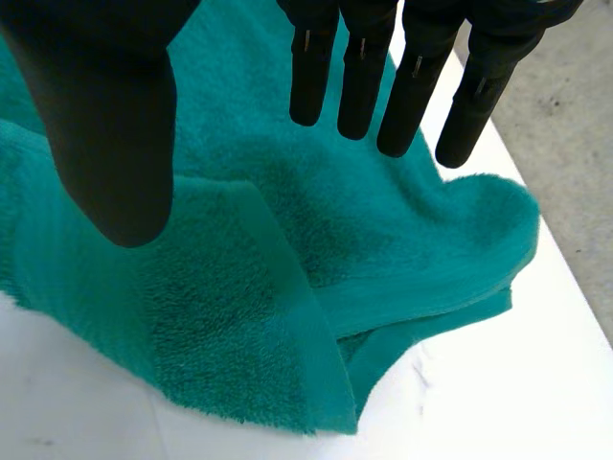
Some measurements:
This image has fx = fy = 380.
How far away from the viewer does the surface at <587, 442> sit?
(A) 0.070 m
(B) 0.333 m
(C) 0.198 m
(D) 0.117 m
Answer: (B) 0.333 m
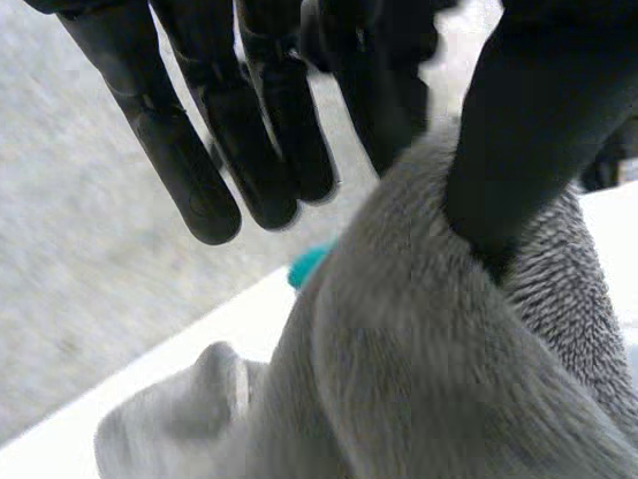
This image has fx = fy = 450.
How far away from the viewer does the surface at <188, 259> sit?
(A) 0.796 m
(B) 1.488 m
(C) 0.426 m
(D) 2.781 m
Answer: (A) 0.796 m
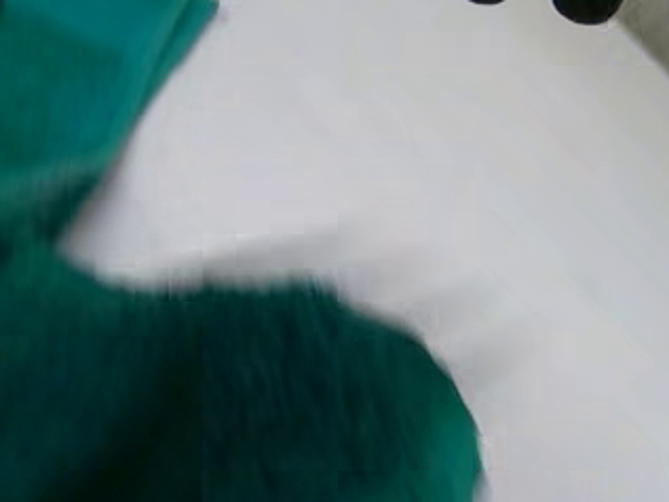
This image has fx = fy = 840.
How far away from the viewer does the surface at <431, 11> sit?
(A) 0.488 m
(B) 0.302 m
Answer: (A) 0.488 m
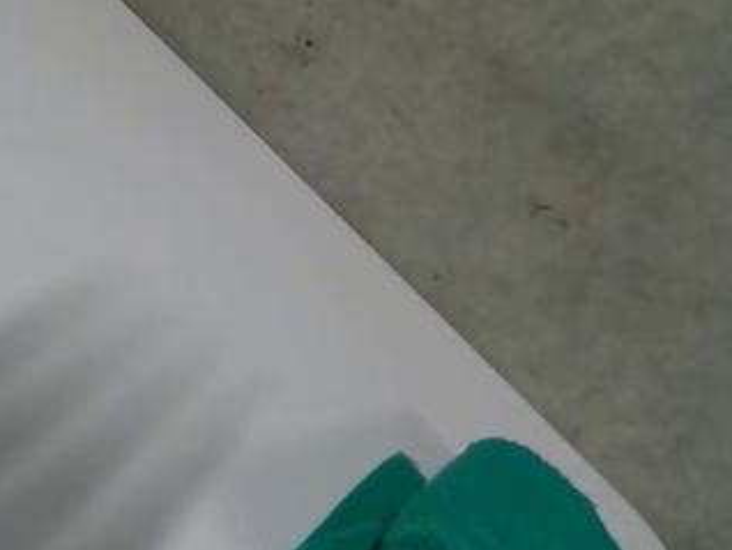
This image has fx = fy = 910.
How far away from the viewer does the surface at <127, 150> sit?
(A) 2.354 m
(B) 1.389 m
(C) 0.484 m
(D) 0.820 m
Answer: (C) 0.484 m
